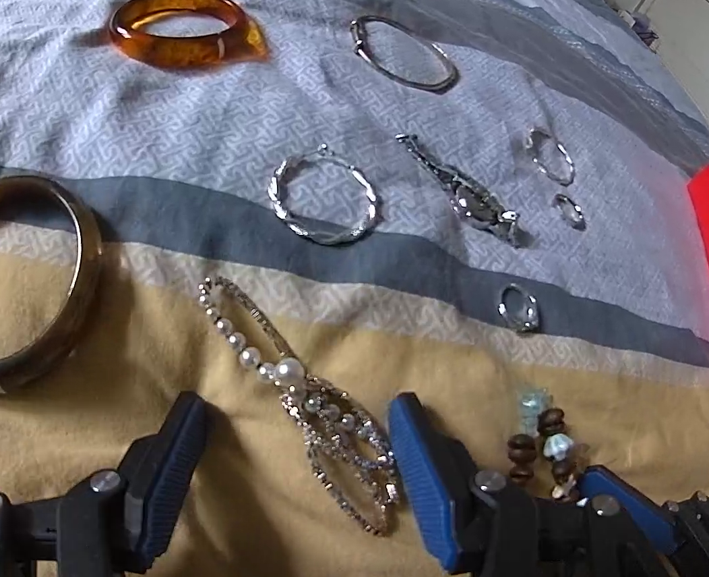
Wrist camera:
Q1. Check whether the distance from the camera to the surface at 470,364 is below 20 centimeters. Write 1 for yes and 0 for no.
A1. 1

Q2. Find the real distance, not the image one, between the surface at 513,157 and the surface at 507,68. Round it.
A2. 10 centimeters.

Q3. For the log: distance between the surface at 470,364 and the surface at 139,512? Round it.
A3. 11 centimeters.

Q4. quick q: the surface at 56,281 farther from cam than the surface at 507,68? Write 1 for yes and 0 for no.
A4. 0

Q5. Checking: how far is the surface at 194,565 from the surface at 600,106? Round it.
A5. 40 centimeters.

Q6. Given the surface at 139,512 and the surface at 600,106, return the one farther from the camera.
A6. The surface at 600,106.

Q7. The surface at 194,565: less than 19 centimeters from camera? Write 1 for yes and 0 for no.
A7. 1

